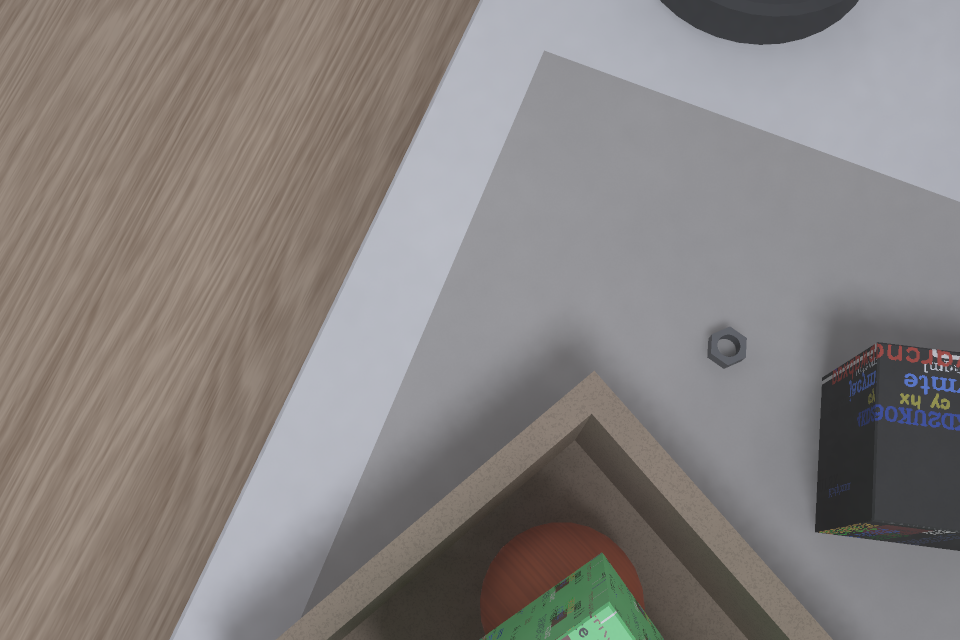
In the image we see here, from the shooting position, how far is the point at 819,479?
481 mm

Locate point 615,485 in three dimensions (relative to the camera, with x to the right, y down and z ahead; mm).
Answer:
(61, 74, 479)

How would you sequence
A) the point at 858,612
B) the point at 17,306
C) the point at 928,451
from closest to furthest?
the point at 928,451 → the point at 858,612 → the point at 17,306

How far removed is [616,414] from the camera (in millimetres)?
416

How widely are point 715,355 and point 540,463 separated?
0.104 metres

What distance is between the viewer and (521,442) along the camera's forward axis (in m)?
0.413

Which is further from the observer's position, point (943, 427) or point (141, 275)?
point (141, 275)

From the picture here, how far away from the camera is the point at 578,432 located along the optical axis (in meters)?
0.457

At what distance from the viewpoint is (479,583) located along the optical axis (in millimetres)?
470

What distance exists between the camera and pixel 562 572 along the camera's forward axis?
1.342 ft

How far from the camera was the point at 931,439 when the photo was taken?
417 millimetres

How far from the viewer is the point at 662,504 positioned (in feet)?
1.383

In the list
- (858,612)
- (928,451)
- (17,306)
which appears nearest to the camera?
(928,451)

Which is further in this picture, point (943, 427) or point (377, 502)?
point (377, 502)

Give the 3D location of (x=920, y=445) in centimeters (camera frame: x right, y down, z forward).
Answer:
(17.2, 4.9, 41.7)

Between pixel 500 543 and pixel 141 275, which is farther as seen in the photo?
pixel 141 275

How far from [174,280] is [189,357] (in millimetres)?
99

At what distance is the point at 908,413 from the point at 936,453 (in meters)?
0.018

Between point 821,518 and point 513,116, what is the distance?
239 mm

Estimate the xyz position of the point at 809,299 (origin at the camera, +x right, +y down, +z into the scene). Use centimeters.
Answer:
(15.6, -1.0, 50.7)

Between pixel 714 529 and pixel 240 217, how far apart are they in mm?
1011

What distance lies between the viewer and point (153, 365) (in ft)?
4.168

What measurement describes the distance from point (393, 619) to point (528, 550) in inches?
3.27
